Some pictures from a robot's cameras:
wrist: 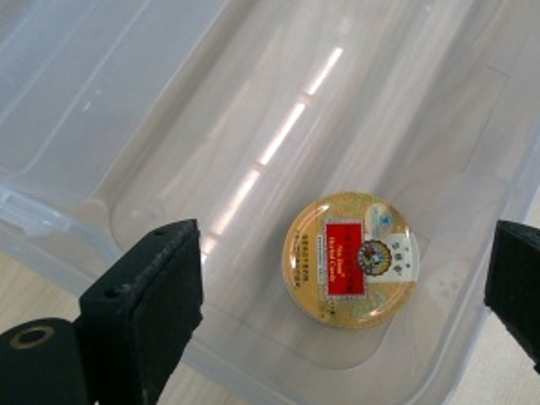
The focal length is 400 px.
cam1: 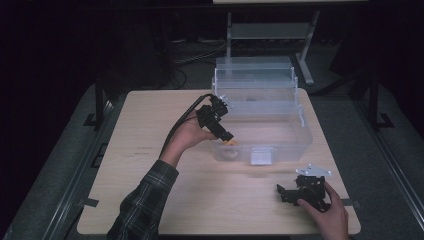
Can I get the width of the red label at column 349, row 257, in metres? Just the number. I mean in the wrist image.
0.015

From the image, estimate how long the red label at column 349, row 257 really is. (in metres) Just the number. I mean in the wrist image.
0.036

